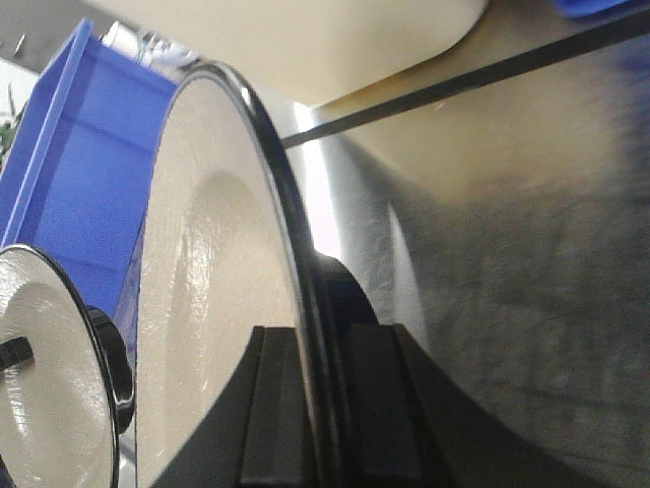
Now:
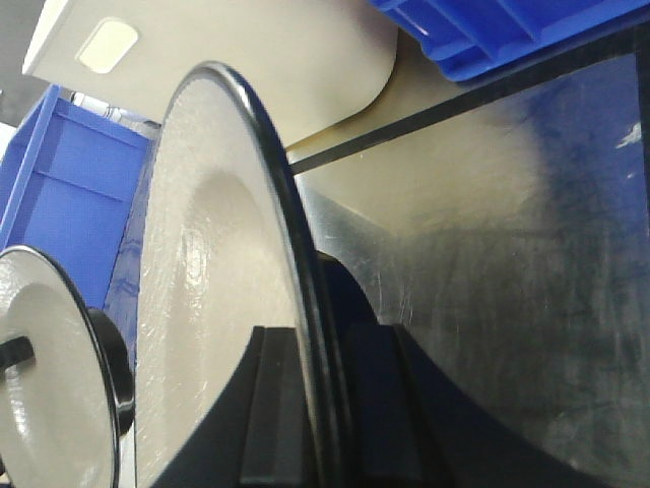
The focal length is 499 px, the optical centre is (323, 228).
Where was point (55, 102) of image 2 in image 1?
[86, 41]
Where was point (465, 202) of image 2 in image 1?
[586, 164]
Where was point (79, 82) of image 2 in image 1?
[119, 5]
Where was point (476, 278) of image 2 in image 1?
[602, 257]
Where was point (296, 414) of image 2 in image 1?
on the gripper
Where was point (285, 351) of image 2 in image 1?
on the gripper
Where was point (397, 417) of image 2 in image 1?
on the gripper
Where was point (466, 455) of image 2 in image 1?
on the gripper
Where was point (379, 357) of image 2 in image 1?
on the gripper
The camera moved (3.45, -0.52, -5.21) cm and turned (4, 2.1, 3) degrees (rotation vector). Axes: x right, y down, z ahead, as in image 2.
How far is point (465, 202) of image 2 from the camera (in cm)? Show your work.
Same point in image 1: (586, 164)
Lens distortion: small
Corrected for the turn = (586, 164) rotated by (-4, -2.1, -3) degrees = (559, 187)
Parallax in x = 559 - 465 = 94 px
Pixels from centre = 559 - 323 = 236 px
Depth = (focal length × move right - pixels from centre × move ahead) / parallax = (499 × 3.45 - 236 × (-5.21)) / 94 = (1721.55 - (-1229.56)) / 94 = 2951.11 / 94 = 31.4 cm
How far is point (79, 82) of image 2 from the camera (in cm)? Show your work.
Same point in image 1: (119, 5)
Lens distortion: small
Corrected for the turn = (119, 5) rotated by (-4, -2.1, -3) degrees = (93, 54)
Parallax in y = 54 - 82 = -28 px
Pixels from centre = 54 - 228 = -174 px
Depth = (focal length × move down - pixels from centre × move ahead) / parallax = (499 × (-0.52) - (-174) × (-5.21)) / (-28) = (-259.48 - 906.54) / (-28) = -1166.02 / (-28) = 41.6 cm
